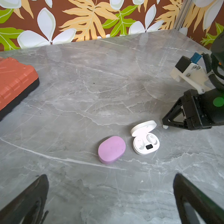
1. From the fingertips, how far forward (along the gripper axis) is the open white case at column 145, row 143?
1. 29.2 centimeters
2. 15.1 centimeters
2. 15.1 centimeters
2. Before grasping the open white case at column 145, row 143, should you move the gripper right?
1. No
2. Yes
2. Yes
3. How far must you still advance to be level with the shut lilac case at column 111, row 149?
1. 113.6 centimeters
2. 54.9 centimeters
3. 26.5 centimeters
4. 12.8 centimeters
4. 12.8 centimeters
